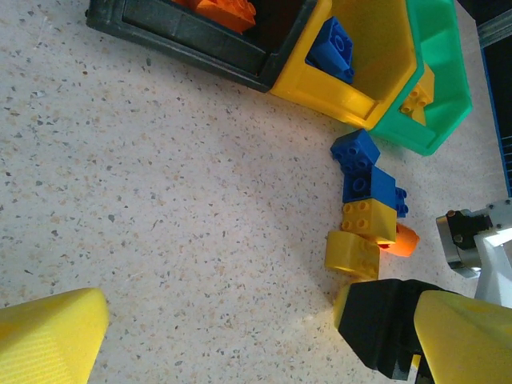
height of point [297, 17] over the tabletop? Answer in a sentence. Measured up from the tabletop, point [297, 17] is at 2.6 in.
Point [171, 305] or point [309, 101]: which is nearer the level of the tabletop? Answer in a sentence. Of point [171, 305] and point [309, 101], point [171, 305] is lower.
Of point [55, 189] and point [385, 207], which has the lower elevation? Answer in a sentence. Of point [55, 189] and point [385, 207], point [55, 189] is lower.
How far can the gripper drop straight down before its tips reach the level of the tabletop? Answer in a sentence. The tool tip's height over the tabletop is 4.3 in.
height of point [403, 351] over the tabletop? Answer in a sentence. Point [403, 351] is 2.8 in above the tabletop.
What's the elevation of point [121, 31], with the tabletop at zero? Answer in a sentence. Relative to the tabletop, the height of point [121, 31] is 1.2 in.
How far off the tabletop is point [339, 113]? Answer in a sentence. Point [339, 113] is 1.3 in above the tabletop.
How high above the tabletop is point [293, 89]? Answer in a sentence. Relative to the tabletop, the height of point [293, 89] is 1.5 in.
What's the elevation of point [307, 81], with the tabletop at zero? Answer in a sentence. Relative to the tabletop, the height of point [307, 81] is 1.7 in.
